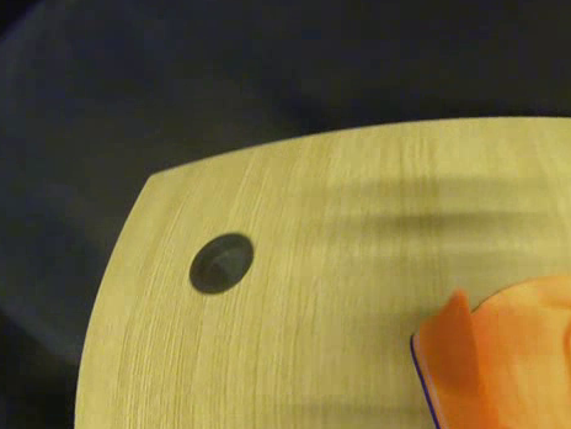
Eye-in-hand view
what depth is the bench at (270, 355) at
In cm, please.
Close to 24.9 centimeters.

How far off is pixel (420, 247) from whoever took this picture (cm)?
Approximately 26.4 centimeters.

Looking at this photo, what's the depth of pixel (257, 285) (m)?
Close to 0.296 meters.

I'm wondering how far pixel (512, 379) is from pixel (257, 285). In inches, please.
7.7 inches or so.

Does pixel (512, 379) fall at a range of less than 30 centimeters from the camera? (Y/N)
Y

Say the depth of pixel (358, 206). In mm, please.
Pixel (358, 206) sits about 315 millimeters away.

